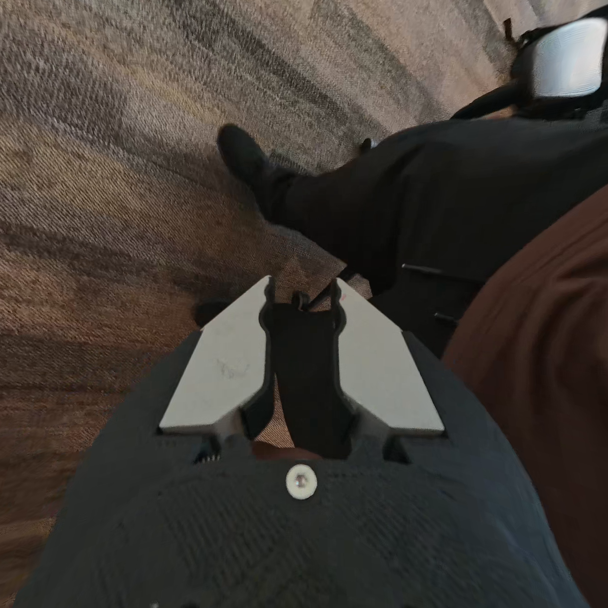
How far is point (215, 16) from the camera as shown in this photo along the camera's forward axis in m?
0.684

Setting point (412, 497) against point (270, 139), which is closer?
point (412, 497)

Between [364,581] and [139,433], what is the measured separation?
55 mm

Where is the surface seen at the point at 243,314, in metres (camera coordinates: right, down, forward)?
(-0.024, 0.004, 0.101)

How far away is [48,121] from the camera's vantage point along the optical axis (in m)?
0.569

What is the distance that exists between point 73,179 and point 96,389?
0.539 meters

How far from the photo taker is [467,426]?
0.208ft

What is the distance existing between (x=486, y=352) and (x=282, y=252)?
77.2cm

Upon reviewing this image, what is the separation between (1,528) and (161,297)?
699mm

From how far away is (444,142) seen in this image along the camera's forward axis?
30.0 cm

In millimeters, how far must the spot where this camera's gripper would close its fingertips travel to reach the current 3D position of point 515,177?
234

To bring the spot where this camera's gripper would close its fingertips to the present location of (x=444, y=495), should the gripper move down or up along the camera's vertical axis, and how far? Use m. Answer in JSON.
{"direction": "down", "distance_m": 0.051}

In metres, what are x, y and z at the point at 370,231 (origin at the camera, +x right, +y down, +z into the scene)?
(0.099, -0.109, 0.381)

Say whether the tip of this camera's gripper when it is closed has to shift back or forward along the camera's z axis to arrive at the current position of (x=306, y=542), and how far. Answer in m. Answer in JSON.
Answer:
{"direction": "back", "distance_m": 0.110}

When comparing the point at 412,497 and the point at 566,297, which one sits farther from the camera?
the point at 566,297

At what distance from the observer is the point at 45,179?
58.3cm

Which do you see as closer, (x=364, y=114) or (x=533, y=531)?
(x=533, y=531)

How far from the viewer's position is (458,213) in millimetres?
260

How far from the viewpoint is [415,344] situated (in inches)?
3.47

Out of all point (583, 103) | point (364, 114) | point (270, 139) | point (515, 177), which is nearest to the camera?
point (515, 177)

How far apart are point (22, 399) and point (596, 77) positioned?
1323 millimetres

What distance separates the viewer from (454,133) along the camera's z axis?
30.6 centimetres

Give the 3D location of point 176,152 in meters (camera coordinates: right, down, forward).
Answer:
(-0.346, -0.412, 0.694)

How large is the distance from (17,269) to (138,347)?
0.309 m

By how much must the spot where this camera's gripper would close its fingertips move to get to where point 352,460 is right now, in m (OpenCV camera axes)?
(0.010, 0.048, -0.099)

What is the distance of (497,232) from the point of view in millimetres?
229

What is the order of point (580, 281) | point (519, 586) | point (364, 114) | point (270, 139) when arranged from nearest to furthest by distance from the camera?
1. point (519, 586)
2. point (580, 281)
3. point (270, 139)
4. point (364, 114)
